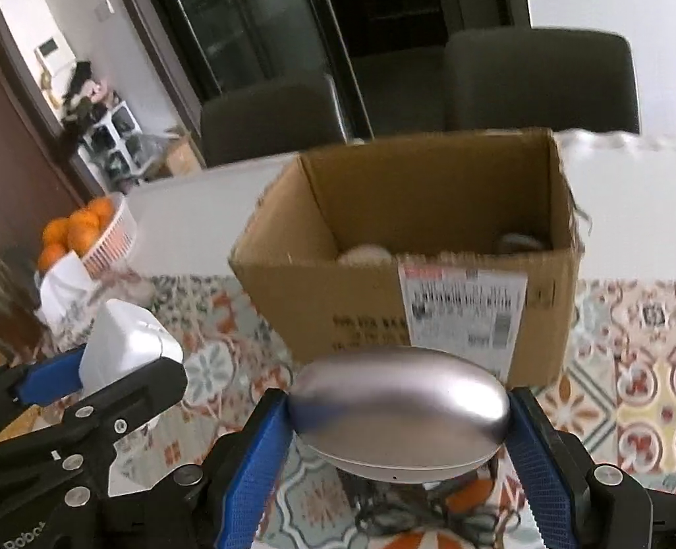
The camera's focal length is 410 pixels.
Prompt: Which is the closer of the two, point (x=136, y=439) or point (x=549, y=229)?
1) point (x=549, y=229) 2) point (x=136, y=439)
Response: 1

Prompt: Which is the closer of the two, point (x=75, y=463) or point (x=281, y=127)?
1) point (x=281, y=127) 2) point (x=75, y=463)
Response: 2

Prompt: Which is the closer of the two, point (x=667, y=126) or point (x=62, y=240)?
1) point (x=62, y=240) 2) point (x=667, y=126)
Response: 1

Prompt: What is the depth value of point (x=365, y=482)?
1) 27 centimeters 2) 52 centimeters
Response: 1

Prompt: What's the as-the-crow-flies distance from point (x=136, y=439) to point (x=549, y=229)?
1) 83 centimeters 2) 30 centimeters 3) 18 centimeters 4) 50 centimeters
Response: 4

